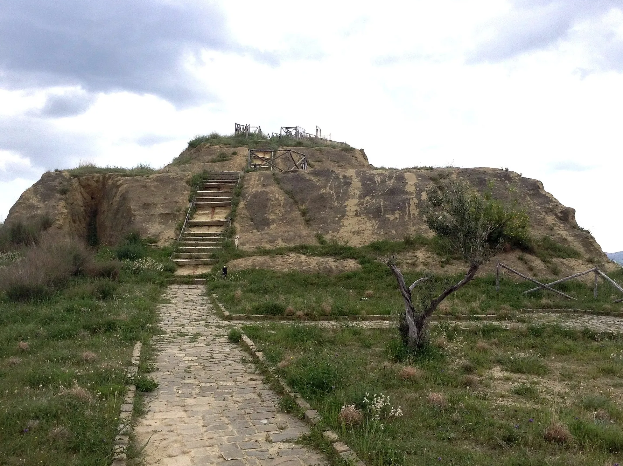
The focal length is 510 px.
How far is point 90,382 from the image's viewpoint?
6523mm

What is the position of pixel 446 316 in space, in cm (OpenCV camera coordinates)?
(328, 204, 1247)

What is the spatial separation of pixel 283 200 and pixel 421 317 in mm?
12892

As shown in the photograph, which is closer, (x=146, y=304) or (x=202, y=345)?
(x=202, y=345)

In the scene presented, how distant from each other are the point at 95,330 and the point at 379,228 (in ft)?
38.4

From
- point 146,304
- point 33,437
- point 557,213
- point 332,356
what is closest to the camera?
point 33,437

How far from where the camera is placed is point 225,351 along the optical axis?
8.95m

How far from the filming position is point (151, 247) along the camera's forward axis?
61.1 feet

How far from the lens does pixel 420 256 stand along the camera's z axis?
57.1 feet

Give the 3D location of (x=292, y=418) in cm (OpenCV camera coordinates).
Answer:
(-22, 217, 597)

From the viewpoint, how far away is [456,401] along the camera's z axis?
6319mm

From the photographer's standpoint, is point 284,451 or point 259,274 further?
point 259,274

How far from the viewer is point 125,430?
5.21m

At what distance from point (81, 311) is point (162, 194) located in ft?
38.5

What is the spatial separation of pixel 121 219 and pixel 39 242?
10.7 feet

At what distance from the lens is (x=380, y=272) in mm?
16257

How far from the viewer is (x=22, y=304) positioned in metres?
11.4

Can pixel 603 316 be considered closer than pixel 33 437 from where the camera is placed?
No

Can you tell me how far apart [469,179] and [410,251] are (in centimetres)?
591

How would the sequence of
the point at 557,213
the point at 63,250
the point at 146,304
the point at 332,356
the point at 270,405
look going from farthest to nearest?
the point at 557,213 → the point at 63,250 → the point at 146,304 → the point at 332,356 → the point at 270,405

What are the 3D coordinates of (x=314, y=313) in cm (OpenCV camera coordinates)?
(8, 186, 1191)

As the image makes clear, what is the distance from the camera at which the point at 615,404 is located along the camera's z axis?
6.49m

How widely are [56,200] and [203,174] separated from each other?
613cm
